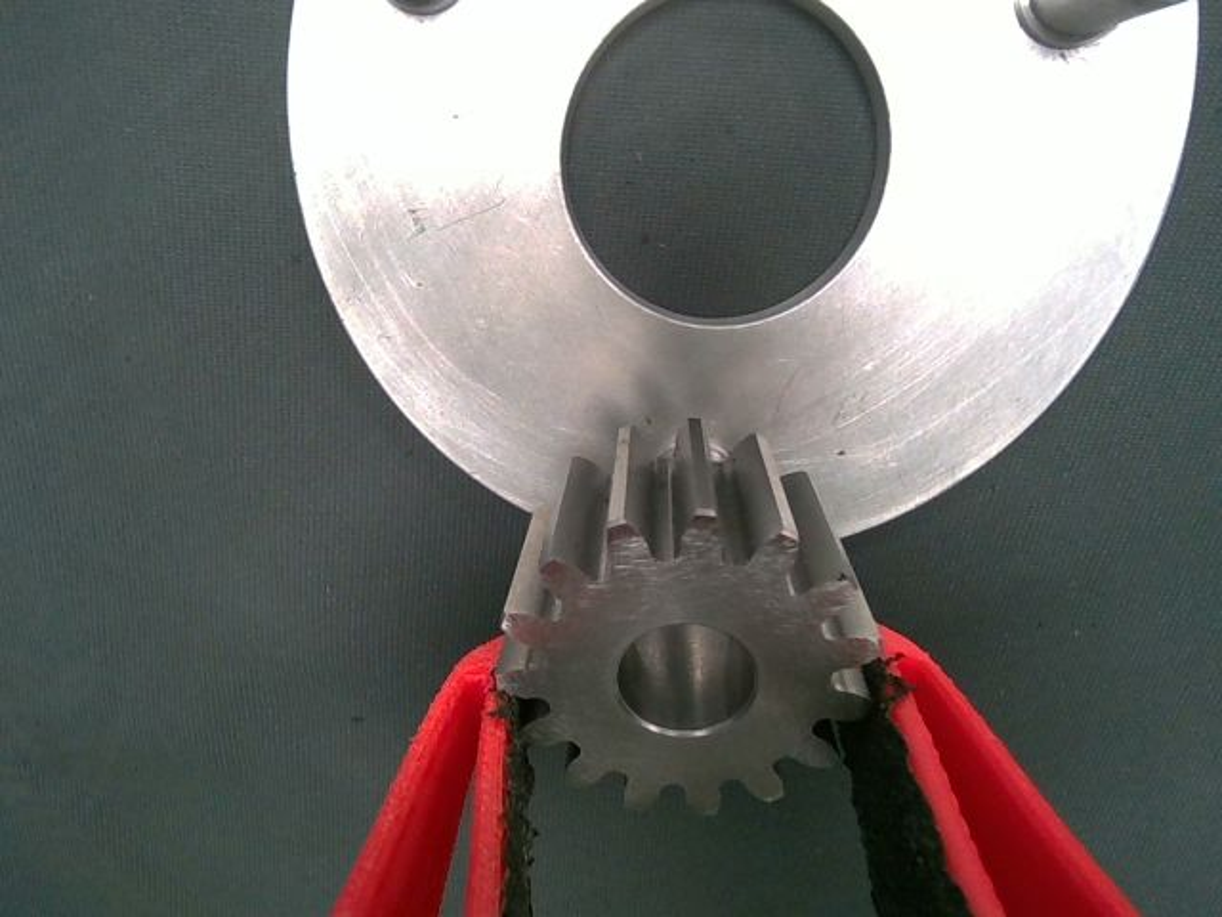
Could you tell me whether the shiny toothed steel spur gear near (659, 610) would fit into a gap 2 cm wide? Return a boolean.
False
